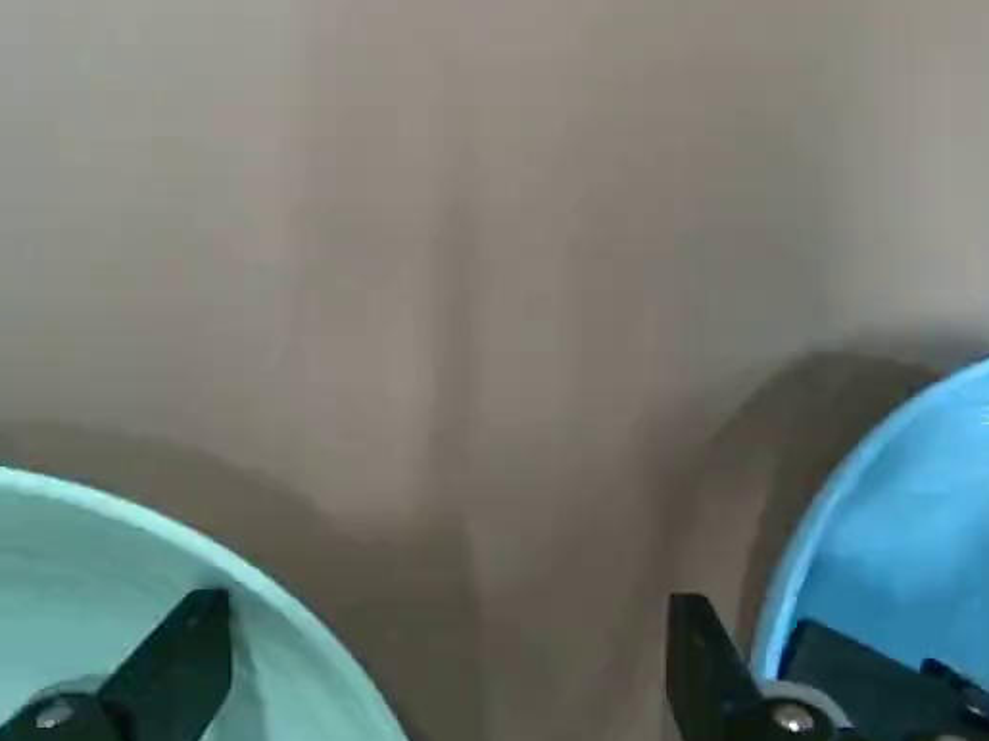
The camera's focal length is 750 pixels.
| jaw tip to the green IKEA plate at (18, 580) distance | 8.2 cm |
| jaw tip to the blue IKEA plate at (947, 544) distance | 14.0 cm |
